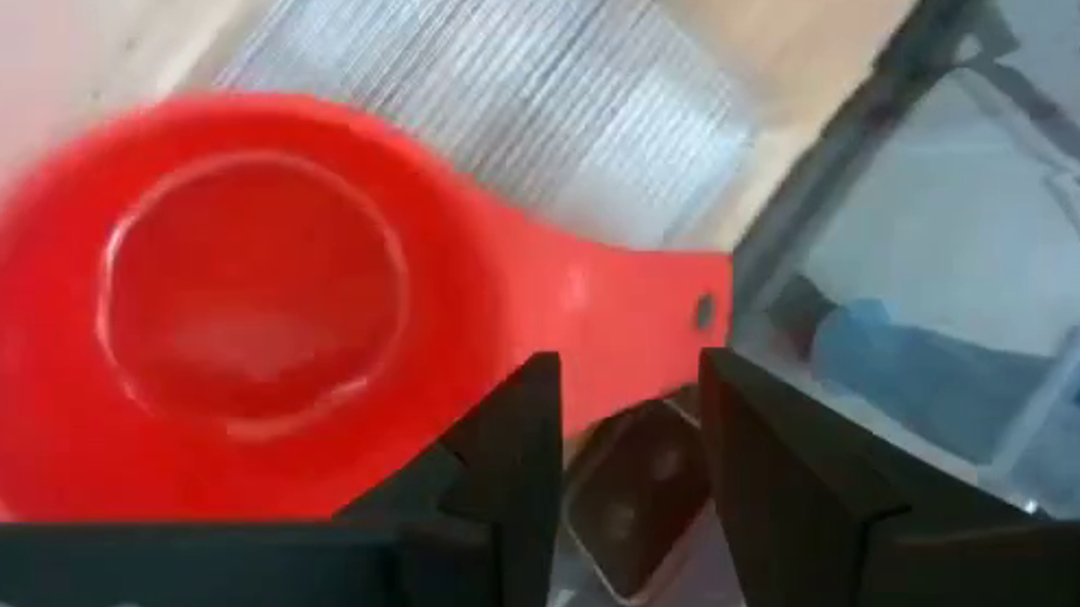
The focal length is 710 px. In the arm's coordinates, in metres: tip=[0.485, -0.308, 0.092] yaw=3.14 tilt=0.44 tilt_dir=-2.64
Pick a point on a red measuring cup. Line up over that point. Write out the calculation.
Red measuring cup: pixel (245, 295)
Going straight down, the gripper lands at: (481, 289)
Error right in the image ≈ -0.057 m
Error up in the image ≈ 0.004 m
Image right, in the arm's axes = (cos(yaw), sin(yaw)) = (cos(3.14), sin(3.14)) = (-1.000, 0.002)
Image up, in the arm's axes = (-sin(yaw), cos(yaw)) = (-0.002, -1.000)
Move = error right * image right + error up * image up = -0.057 * (-1.000, 0.002) + 0.004 * (-0.002, -1.000) = (0.057, -0.004) m
New position = tip + move = (0.485, -0.308) + (0.057, -0.004) = (0.542, -0.312) m
Distance to move = sqrt(0.057^2 + (-0.004)^2) = 0.057 m
Lined up before the move (within 0.02 m)? 0.057 >= 0.02, so no
